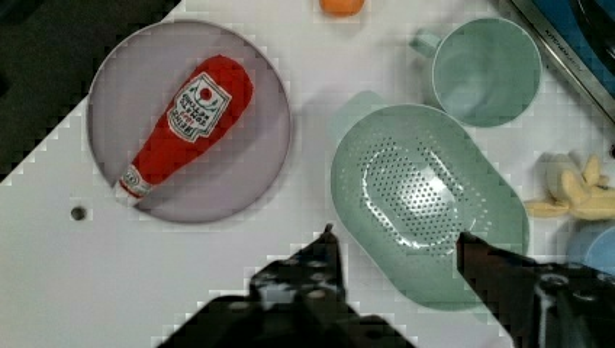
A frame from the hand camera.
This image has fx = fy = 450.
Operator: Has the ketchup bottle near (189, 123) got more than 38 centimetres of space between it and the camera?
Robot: Yes
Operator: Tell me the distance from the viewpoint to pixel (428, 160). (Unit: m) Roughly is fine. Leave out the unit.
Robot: 0.53
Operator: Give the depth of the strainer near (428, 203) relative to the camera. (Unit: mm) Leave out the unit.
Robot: 536
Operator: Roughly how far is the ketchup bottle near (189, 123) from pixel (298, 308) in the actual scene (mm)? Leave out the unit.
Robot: 436
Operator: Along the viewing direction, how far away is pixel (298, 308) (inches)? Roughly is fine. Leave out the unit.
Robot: 4
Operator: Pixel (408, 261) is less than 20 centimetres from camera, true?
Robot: No
